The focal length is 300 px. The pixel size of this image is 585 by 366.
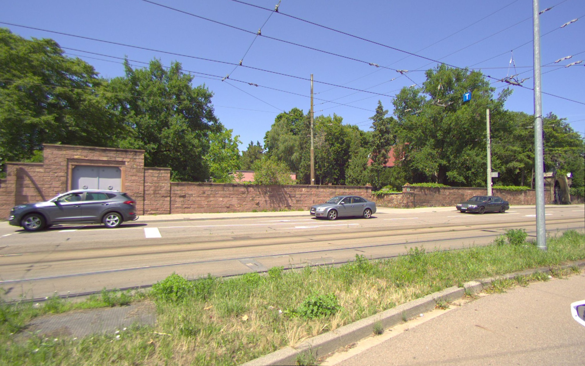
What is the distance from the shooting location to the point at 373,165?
34387 mm

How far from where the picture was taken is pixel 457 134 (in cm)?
4628

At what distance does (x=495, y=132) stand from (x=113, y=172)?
1944 inches

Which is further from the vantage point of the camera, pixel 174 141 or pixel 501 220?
pixel 174 141

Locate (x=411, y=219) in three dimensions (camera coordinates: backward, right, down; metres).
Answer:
(-17.80, 6.90, 1.94)

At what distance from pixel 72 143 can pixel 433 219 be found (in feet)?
78.1

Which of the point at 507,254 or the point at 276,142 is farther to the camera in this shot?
the point at 276,142

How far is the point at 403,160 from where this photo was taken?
158 feet

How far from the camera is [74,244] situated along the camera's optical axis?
889 cm

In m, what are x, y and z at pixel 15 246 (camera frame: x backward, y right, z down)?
(-8.58, -7.99, 1.69)

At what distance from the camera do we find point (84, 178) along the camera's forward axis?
17280mm

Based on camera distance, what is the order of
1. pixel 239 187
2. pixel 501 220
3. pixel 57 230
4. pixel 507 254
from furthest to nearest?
pixel 239 187
pixel 501 220
pixel 57 230
pixel 507 254

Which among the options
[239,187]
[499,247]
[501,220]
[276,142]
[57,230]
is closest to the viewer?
[499,247]

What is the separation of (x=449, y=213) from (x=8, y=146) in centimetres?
2920

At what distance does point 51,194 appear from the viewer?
1640 centimetres

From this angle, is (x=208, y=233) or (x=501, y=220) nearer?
(x=208, y=233)

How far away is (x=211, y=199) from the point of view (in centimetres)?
2027

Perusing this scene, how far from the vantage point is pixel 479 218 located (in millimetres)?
17247

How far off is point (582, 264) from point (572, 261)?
378 millimetres

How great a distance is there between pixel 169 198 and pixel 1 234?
8600 millimetres

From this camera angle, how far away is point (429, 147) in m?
41.4

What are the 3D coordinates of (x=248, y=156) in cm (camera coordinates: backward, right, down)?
(-7262, -1119, -668)

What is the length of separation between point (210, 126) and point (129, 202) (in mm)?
25994
